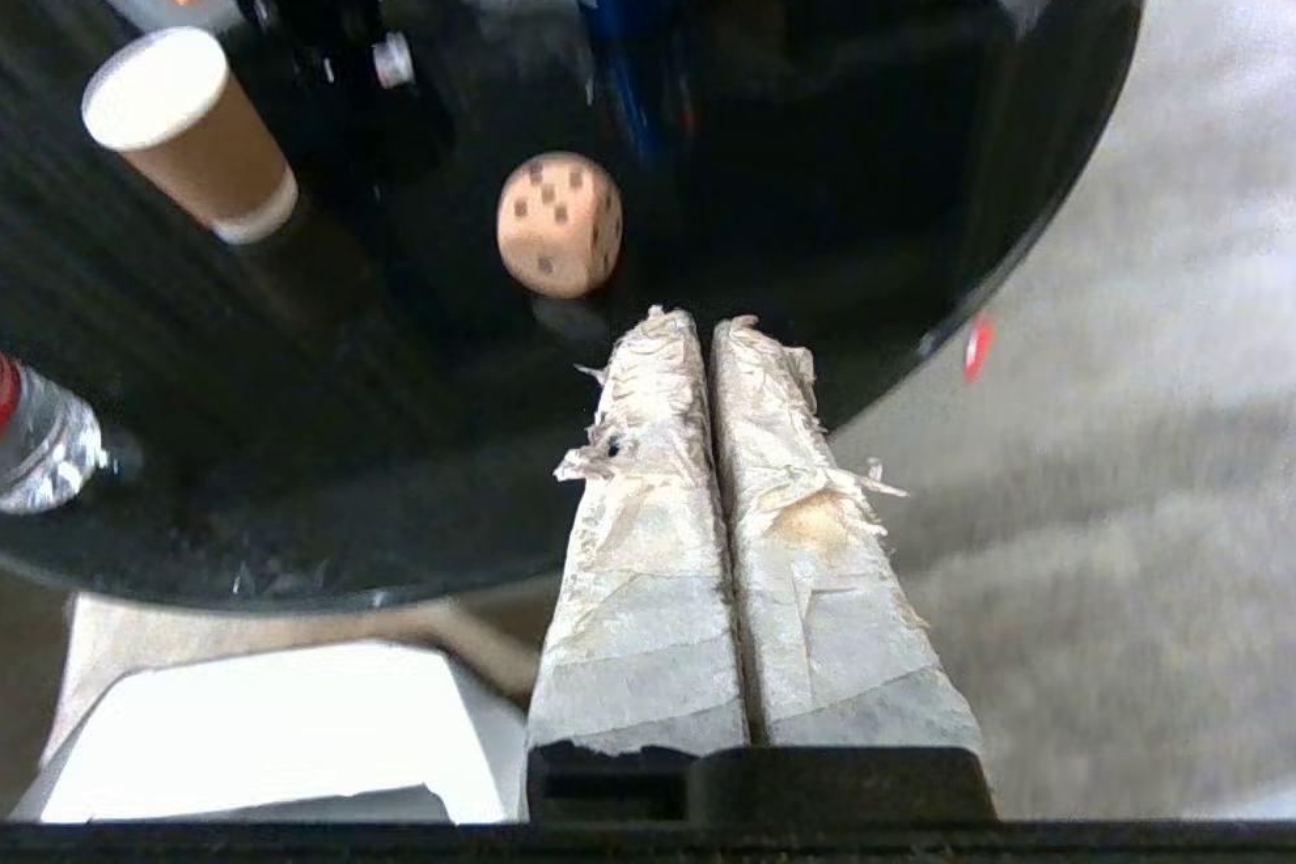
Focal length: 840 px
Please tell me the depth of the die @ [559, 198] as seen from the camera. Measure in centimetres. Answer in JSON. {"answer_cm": 41.9}
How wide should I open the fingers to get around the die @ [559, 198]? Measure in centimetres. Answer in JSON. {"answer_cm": 6.2}
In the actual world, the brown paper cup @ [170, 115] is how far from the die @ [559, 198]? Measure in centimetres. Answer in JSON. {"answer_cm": 21.6}
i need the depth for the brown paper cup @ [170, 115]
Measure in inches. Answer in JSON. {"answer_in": 17.5}
